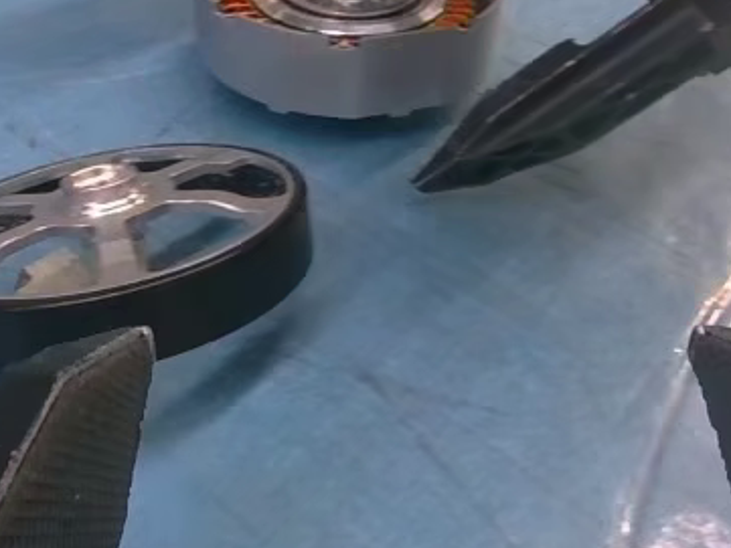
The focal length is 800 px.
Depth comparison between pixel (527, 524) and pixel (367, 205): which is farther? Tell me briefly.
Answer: That's pixel (367, 205).
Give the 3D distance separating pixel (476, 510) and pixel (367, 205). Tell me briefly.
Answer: About 0.094 m, straight-line.
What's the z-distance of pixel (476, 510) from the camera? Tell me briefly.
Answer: It's about 0.147 m away.
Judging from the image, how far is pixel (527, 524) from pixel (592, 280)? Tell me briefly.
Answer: Straight line: 0.073 m.
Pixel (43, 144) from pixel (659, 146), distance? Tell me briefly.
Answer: About 0.181 m apart.
